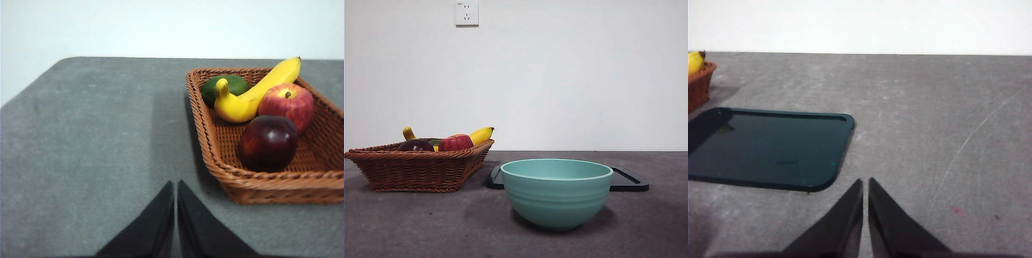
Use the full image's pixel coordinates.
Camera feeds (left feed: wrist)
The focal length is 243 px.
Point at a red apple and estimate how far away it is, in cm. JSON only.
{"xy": [287, 104], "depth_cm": 31.3}
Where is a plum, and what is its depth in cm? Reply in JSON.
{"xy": [268, 141], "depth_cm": 25.7}
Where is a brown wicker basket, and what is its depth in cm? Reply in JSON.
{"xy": [258, 180], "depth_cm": 21.1}
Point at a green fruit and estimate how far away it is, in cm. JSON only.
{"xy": [236, 84], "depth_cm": 40.3}
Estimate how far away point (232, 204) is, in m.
0.263
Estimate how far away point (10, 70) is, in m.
0.694
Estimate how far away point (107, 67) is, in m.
0.630
